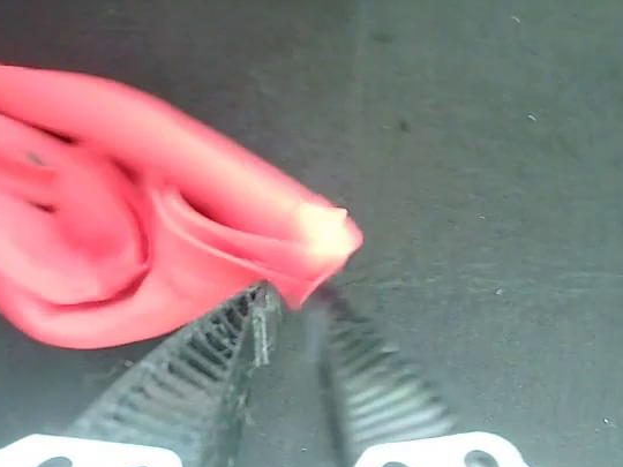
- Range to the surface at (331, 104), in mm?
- Around 256 millimetres
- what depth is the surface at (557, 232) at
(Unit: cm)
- Around 27.0 centimetres
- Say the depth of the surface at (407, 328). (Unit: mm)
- Around 272 millimetres
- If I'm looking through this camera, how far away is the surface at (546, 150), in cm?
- Around 26.5 centimetres
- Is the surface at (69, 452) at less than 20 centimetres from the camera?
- Yes
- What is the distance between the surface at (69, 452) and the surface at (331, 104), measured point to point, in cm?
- Around 20.8 centimetres
